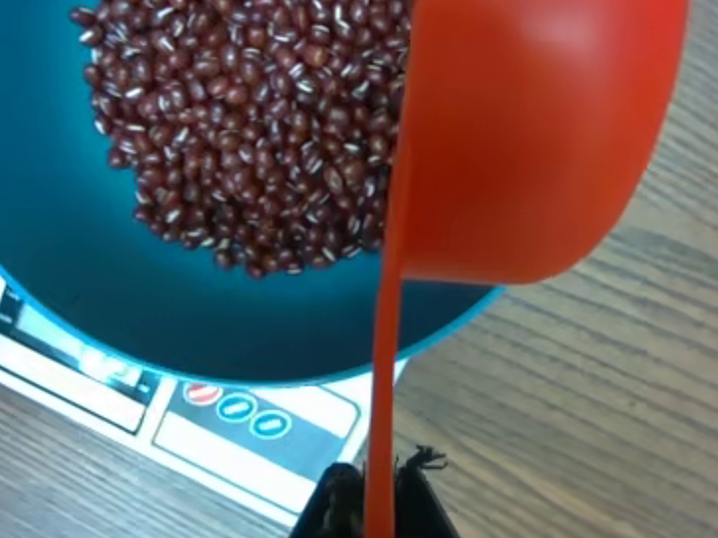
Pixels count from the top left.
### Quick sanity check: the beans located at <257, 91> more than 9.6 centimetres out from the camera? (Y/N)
Y

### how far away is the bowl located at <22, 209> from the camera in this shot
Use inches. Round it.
I'd estimate 7 inches.

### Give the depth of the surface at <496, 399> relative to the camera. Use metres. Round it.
That's 0.26 metres.

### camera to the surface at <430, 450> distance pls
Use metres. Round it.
It's 0.26 metres away.

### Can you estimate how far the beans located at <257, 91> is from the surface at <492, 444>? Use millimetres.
Looks like 165 millimetres.

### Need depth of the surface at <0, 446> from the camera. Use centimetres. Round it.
About 27 centimetres from the camera.

